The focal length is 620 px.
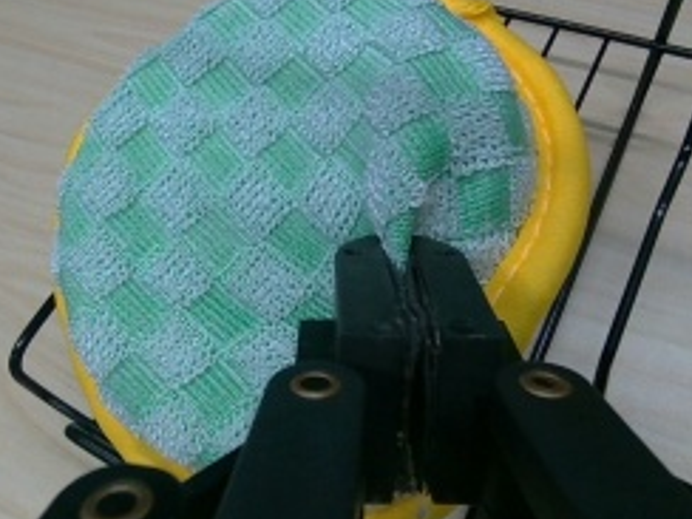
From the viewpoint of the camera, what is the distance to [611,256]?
0.21m

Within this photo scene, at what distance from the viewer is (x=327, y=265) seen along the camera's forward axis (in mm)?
109

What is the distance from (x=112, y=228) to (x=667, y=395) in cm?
16.6

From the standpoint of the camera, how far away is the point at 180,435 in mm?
111

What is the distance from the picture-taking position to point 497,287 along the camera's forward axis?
115 mm

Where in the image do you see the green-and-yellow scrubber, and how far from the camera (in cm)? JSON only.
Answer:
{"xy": [293, 177], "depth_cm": 11.5}

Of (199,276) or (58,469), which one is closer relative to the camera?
(199,276)

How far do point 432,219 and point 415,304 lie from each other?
0.094 feet

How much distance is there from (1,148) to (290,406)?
11.19 inches

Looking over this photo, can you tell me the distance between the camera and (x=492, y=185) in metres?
0.11

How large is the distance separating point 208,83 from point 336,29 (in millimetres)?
30

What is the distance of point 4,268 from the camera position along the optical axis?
0.26 m

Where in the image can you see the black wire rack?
(665, 180)

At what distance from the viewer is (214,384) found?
0.11 m

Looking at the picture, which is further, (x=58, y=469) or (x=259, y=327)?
(x=58, y=469)

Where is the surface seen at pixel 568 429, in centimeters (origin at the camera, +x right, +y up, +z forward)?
(2.3, -1.7, 6.3)

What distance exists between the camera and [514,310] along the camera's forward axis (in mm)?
114

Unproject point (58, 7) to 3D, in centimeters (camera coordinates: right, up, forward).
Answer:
(-15.9, 14.0, 33.5)

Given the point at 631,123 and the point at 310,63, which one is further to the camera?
the point at 631,123
